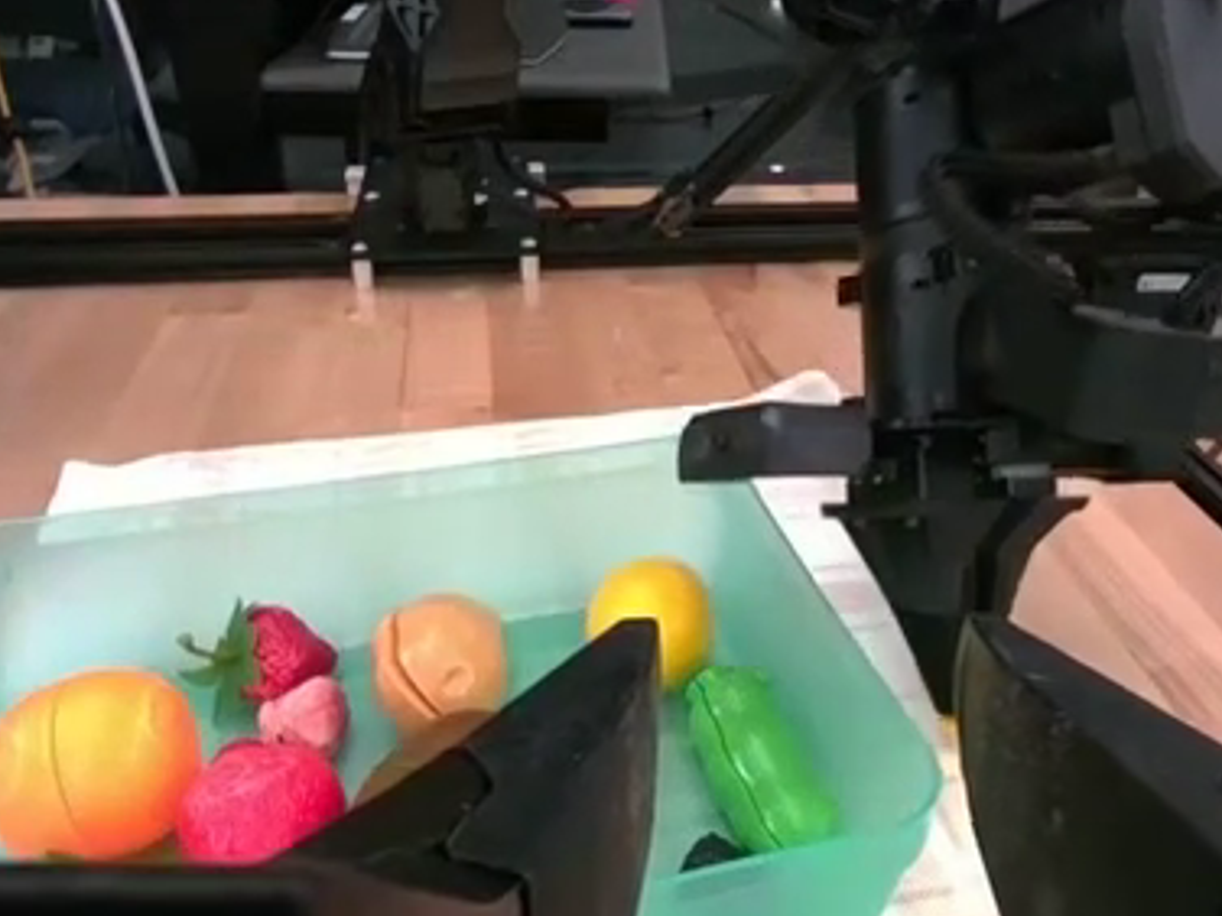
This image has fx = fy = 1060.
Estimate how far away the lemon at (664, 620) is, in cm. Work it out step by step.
Physical size ≈ 4.1 cm
Endpoints: (606, 581), (706, 648)
Size in pixels = sqrt((706 - 606)^2 + (648 - 581)^2) = 120 px
Distance from the camera = focal length * physical size / size in pixels = 1060 * 4.1 / 120 = 36.2 cm
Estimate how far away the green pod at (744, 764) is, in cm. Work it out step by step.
Physical size ≈ 3.0 cm
Endpoints: (709, 784), (795, 738)
Size in pixels = sqrt((795 - 709)^2 + (784 - 738)^2) = 98 px
Distance from the camera = focal length * physical size / size in pixels = 1060 * 3.0 / 98 = 32.4 cm
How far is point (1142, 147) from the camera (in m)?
0.266
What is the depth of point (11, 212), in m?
0.732
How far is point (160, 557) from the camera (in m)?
0.346
